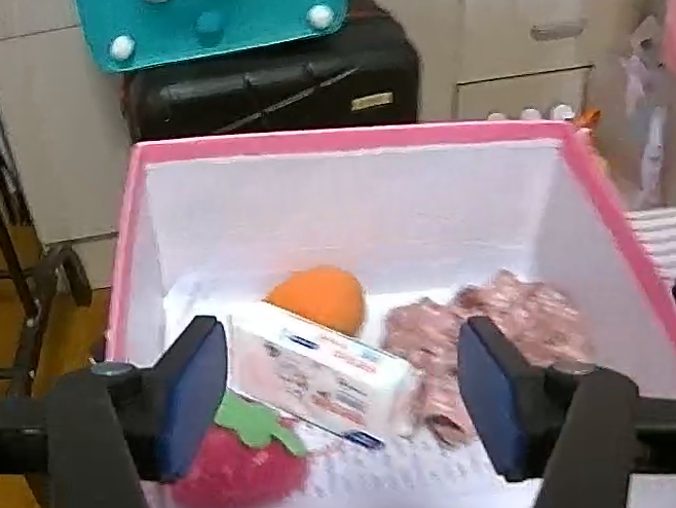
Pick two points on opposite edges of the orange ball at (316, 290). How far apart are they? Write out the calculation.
Physical span ~ 4.2 cm
Endpoints: (287, 278), (365, 312)
Span in the image = sqrt((365 - 287)**2 + (312 - 278)**2) = 85 px
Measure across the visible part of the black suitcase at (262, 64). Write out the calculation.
Physical span ~ 34.7 cm
Endpoints: (128, 74), (418, 53)
Span in the image = sqrt((418 - 128)**2 + (74 - 53)**2) = 291 px
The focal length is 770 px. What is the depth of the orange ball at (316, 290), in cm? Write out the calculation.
Distance = focal length * physical span / span in the image = 770 * 4.2 / 85 = 38.0 cm
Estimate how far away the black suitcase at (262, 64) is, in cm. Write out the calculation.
Distance = focal length * physical span / span in the image = 770 * 34.7 / 291 = 91.8 cm
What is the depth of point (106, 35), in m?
0.82
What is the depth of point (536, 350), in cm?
33.4
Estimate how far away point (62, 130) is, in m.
1.08
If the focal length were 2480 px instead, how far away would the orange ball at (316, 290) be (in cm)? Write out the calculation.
Distance = focal length * physical span / span in the image = 2480 * 4.2 / 85 = 122.5 cm
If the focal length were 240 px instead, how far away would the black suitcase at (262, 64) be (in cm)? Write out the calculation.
Distance = focal length * physical span / span in the image = 240 * 34.7 / 291 = 28.6 cm
